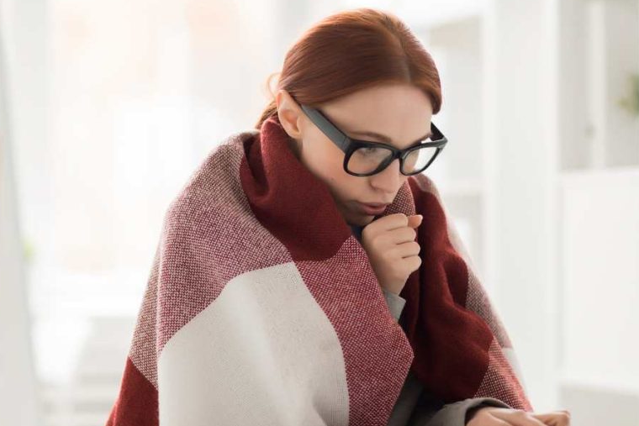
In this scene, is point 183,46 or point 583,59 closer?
point 583,59

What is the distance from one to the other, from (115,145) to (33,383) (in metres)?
1.39

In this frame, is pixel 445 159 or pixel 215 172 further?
pixel 445 159

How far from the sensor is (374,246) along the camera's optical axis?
128 cm

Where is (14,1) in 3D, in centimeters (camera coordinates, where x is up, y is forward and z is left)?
(75, 357, 107)

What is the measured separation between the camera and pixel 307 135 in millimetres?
1309

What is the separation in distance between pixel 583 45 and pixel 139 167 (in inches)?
68.7

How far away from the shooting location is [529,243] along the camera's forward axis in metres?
2.88

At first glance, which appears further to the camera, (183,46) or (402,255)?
(183,46)

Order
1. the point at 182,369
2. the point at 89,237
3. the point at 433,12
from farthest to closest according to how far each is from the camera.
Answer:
the point at 89,237 > the point at 433,12 > the point at 182,369

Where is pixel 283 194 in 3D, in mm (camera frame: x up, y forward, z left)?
(23, 1273, 45)

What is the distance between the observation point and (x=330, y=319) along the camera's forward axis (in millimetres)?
1175

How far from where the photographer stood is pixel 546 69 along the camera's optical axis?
258 centimetres

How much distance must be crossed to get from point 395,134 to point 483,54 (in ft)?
6.04

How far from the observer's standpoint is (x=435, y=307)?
4.39ft

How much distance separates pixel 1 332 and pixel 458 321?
4.68ft

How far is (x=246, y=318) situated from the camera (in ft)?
3.91

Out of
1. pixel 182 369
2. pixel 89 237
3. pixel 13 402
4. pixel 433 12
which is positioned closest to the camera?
pixel 182 369

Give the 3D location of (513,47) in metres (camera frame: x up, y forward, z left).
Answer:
(0.47, 2.82, -0.55)

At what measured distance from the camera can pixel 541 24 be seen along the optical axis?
9.35 feet

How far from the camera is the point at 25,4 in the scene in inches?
141

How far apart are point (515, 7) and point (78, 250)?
1797 millimetres

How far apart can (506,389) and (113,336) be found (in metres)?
2.46
